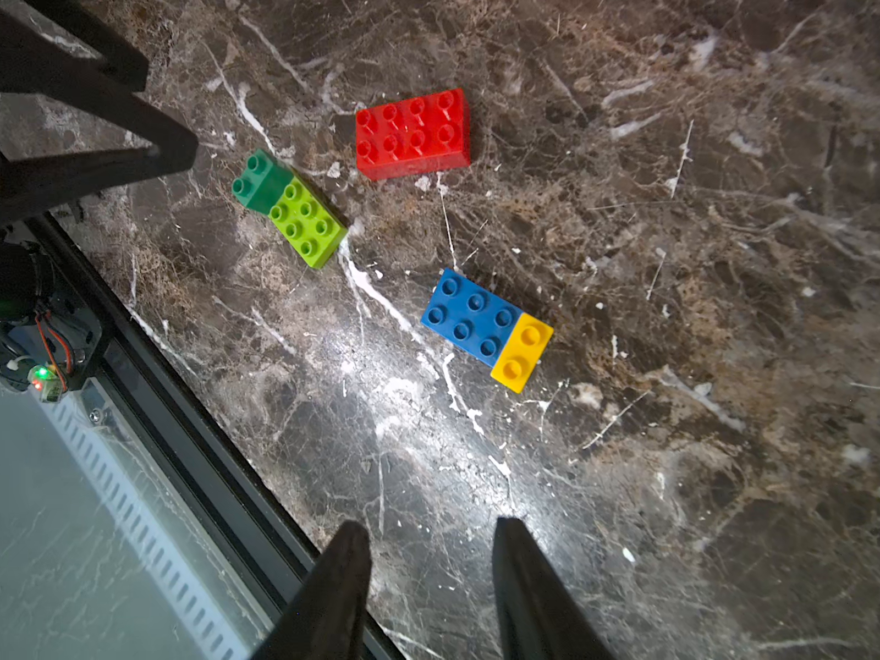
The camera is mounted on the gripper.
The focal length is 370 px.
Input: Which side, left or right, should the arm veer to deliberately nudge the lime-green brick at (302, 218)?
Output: left
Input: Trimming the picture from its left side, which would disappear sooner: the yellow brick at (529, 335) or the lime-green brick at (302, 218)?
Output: the lime-green brick
